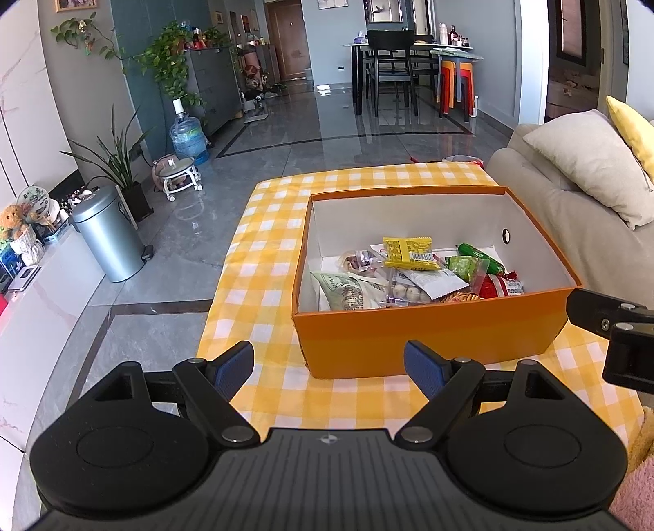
Out of the yellow packet at (409, 253) and the bench at (262, 261), which is closer in?
The yellow packet
What's the depth of the point at (363, 292) in this frame, in metres? Round it.
0.32 metres
How far off is the point at (442, 132) from whoever took this picture, in metres? Round it.
2.09 metres
which one closer to camera, the point at (306, 228) or the point at (157, 157)?
The point at (306, 228)
Distance of the point at (585, 348) from camera < 0.2 metres? Write 1 for yes and 0 for no.
0
depth from camera for the point at (402, 396)
Report lengths in metres. Round it.
0.29 metres
Please report the distance between the lens and the point at (372, 103). Report lengths in metres. Round it.
2.70 metres
The yellow packet at (409, 253) is how far from the bench at (262, 261), in metres? Round it.
0.24 metres
